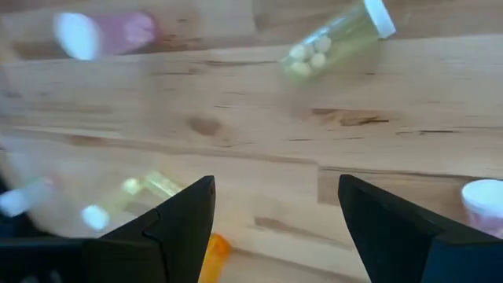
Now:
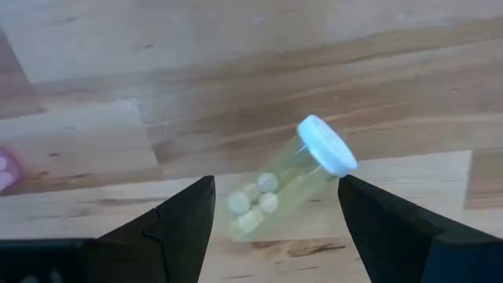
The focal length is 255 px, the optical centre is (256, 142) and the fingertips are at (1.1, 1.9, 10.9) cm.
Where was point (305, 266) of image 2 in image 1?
[353, 135]
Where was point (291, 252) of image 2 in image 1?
[343, 121]
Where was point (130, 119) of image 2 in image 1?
out of view
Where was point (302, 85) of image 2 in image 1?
out of view
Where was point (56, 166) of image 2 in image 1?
[182, 30]
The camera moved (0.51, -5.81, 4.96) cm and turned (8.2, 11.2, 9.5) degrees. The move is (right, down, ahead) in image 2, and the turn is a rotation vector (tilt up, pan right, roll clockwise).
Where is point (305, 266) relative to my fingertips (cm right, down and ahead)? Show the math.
Match in image 1: (353, 135)
Lens distortion: small
Corrected for the turn = (353, 135) rotated by (-8.2, -11.2, -9.5) degrees = (300, 160)
Disparity in y = 160 - 266 = -106 px
Pixels from centre = 160 - 142 = 18 px
Depth = (focal length * move down - pixels from centre * move ahead) / disparity = (255 * (-5.81) - 18 * 4.96) / (-106) = (-1481.55 - 89.28) / (-106) = -1570.83 / (-106) = 14.8 cm
Right of the camera = (x - centre x) * depth / focal length = (305 - 256) * 14.8 / 255 = 2.8 cm
Down from the camera = (y - centre y) * depth / focal length = (266 - 142) * 14.8 / 255 = 7.2 cm
Offset = (right, down, depth) - fingertips = (2.8, 7.2, 14.8) - (1.1, 1.9, 10.9) = (1.7, 5.3, 3.9) cm
Would closing now pinch that exact spot? no
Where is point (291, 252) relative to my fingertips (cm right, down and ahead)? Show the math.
Match in image 1: (343, 121)
Lens distortion: small
Corrected for the turn = (343, 121) rotated by (-8.2, -11.2, -9.5) degrees = (289, 148)
Disparity in y = 148 - 252 = -104 px
Pixels from centre = 148 - 142 = 6 px
Depth = (focal length * move down - pixels from centre * move ahead) / disparity = (255 * (-5.81) - 6 * 4.96) / (-104) = (-1481.55 - 29.76) / (-104) = -1511.31 / (-104) = 14.5 cm
Right of the camera = (x - centre x) * depth / focal length = (291 - 256) * 14.5 / 255 = 2.0 cm
Down from the camera = (y - centre y) * depth / focal length = (252 - 142) * 14.5 / 255 = 6.3 cm
Offset = (right, down, depth) - fingertips = (2.0, 6.3, 14.5) - (1.1, 1.9, 10.9) = (0.9, 4.4, 3.6) cm
Would closing now pinch that exact spot? no
